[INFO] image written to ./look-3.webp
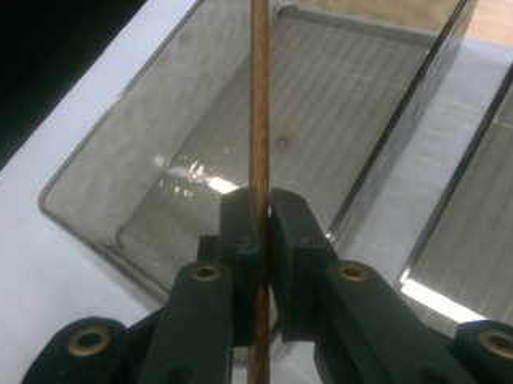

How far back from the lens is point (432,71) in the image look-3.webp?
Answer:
That's 188 mm.
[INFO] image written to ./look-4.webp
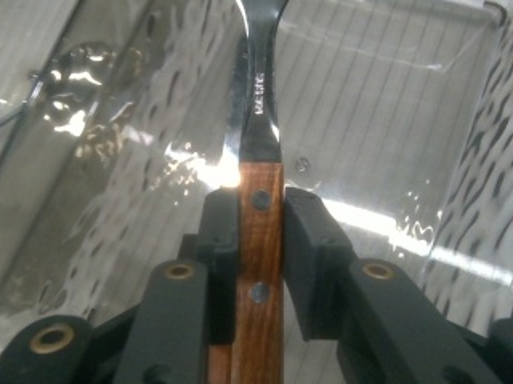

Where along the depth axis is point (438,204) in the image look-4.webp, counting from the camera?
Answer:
188 mm from the camera.
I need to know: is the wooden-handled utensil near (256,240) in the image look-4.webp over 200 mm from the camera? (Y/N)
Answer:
N
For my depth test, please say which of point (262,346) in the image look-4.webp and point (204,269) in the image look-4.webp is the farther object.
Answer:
Point (262,346) in the image look-4.webp sits farther back.
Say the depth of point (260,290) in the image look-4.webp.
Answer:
Its depth is about 87 mm.
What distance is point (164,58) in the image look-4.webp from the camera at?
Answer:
About 160 mm from the camera.
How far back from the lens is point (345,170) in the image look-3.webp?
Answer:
240 mm from the camera.
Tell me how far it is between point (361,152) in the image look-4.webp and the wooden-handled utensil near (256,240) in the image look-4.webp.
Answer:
It's about 128 mm.
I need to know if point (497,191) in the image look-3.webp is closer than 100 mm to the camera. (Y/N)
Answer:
N
